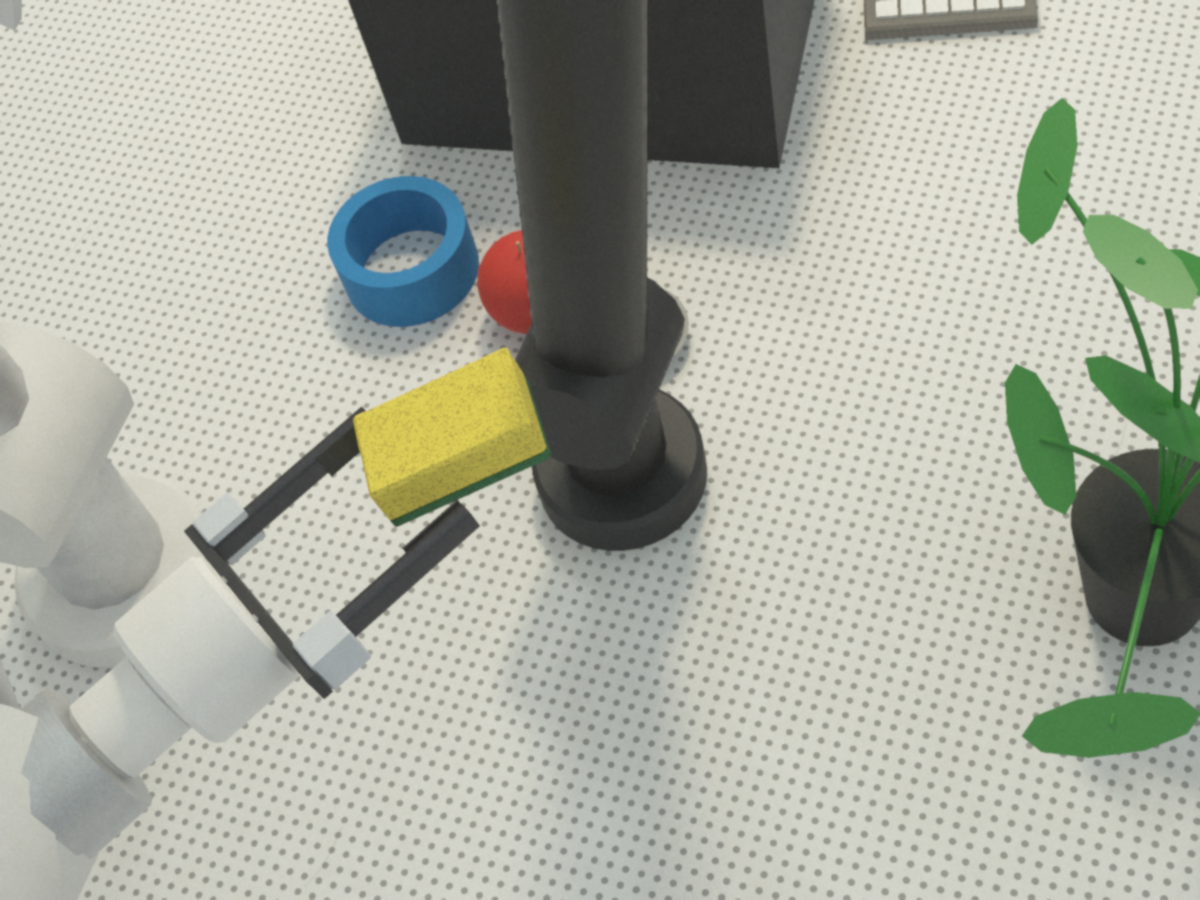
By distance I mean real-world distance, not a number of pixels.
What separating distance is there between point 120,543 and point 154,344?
23.8 centimetres

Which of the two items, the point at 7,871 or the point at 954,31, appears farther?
the point at 954,31

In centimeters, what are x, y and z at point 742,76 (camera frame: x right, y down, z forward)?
(10.0, -26.1, 119.7)

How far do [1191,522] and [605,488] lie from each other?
1.167 ft

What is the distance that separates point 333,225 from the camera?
1.25m

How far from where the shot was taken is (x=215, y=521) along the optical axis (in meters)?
0.88

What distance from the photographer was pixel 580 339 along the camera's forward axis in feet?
3.12

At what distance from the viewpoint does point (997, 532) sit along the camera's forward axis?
1.09 metres

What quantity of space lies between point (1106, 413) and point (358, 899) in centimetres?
56.8

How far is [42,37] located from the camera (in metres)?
1.48

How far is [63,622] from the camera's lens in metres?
1.12

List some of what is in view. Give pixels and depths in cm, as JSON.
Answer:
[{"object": "sponge", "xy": [450, 438], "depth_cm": 85.2}]

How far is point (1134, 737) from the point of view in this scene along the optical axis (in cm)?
84.8

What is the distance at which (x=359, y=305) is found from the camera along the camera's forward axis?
1246 mm

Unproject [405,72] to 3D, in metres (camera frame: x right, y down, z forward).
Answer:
(-0.144, -0.280, 1.270)

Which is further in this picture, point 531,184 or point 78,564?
point 78,564

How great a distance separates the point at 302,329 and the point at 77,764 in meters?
0.52

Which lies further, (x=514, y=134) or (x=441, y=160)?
(x=441, y=160)
